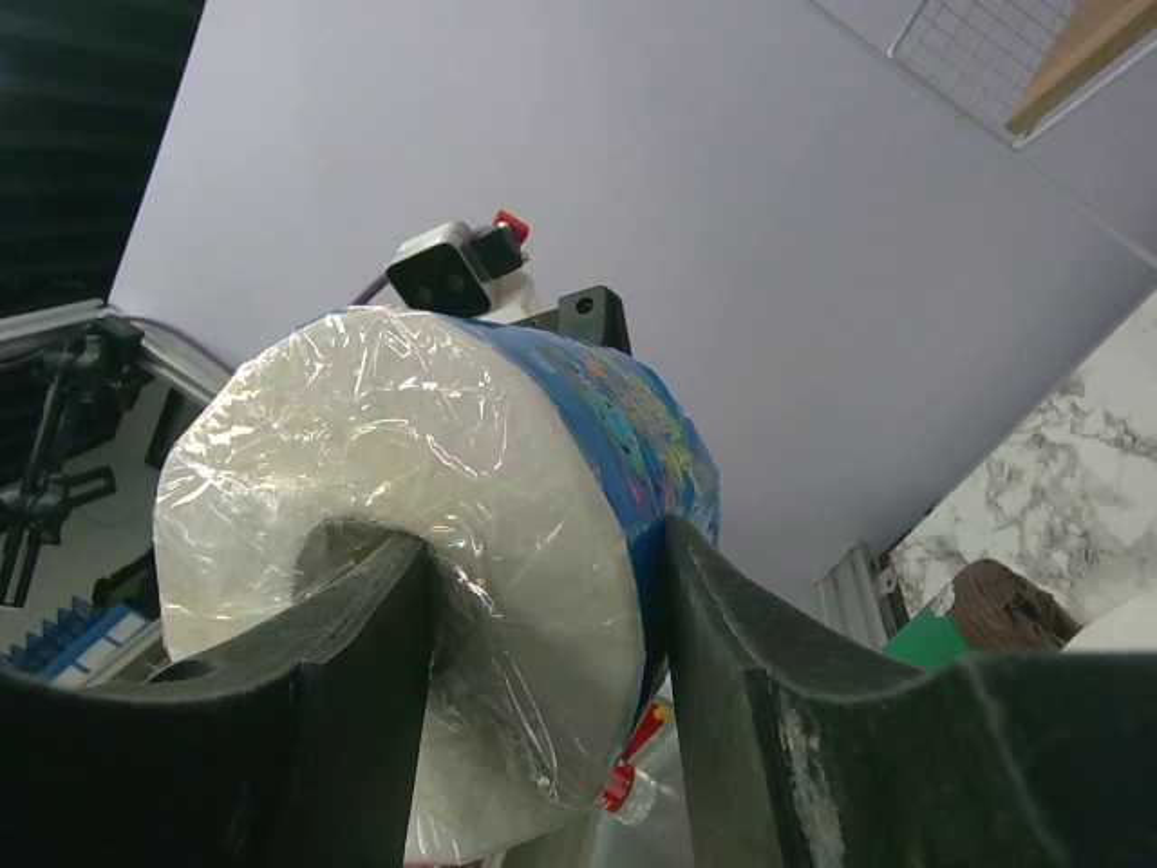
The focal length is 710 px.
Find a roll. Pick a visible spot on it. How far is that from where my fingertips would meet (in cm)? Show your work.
Where the fingertips would meet: at (554, 532), depth ~ 14.9 cm
Roll: at (528, 451), depth ~ 11.9 cm
Forward = object depth - fingertip depth = 11.9 - 14.9 = -3.0 cm
Right of the fingertips ~ -0.3 cm
Down from the fingertips ~ -1.7 cm
Straight-line distance = sqrt(forward**2 + right**2 + down**2) = sqrt((-3.0)**2 + (-0.3)**2 + (-1.7)**2) = 3.5 cm
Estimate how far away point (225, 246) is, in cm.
82.2
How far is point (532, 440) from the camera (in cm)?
11.9
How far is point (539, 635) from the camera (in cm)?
11.8
